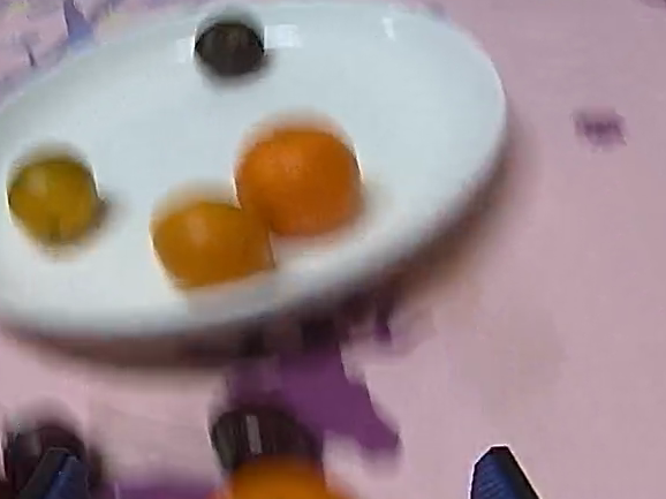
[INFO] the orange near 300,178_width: 1.7 inches
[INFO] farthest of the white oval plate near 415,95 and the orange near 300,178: The white oval plate
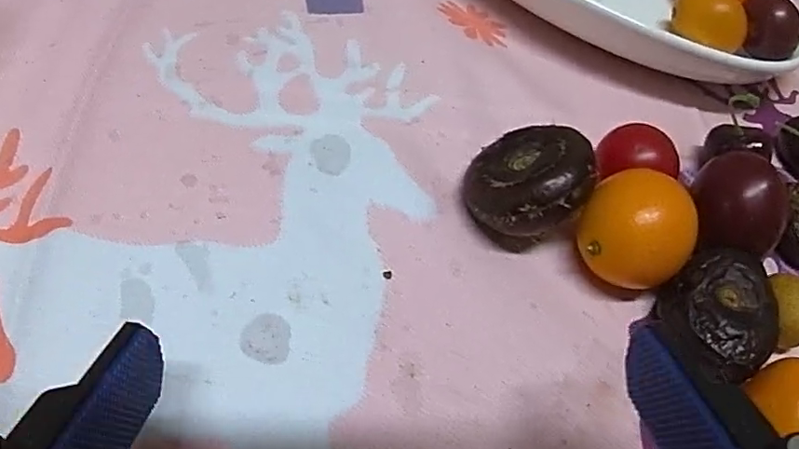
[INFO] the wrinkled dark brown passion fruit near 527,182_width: 1.7 inches
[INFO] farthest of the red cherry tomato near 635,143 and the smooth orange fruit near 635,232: The red cherry tomato
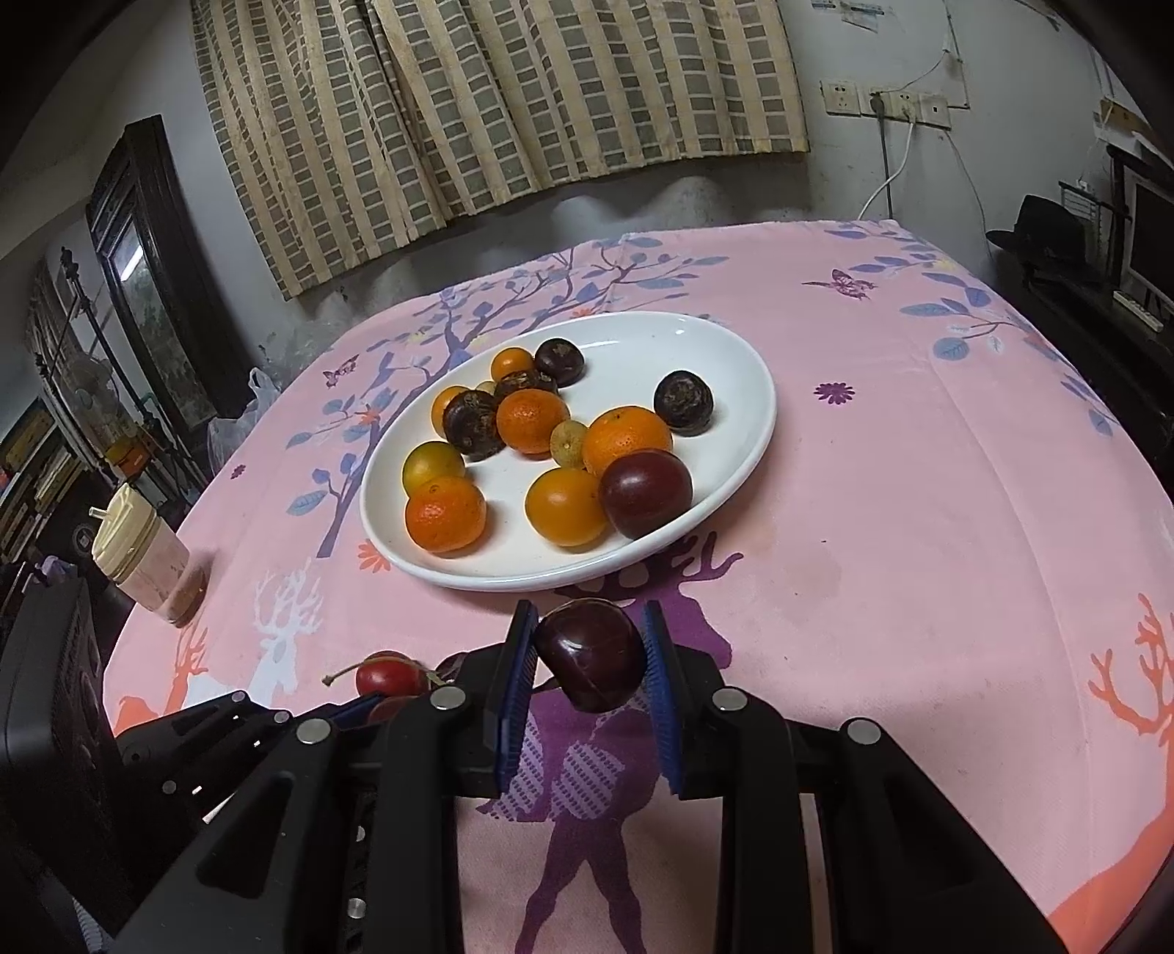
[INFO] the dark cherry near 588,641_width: 0.9 inches
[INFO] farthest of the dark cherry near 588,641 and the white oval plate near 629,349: The white oval plate
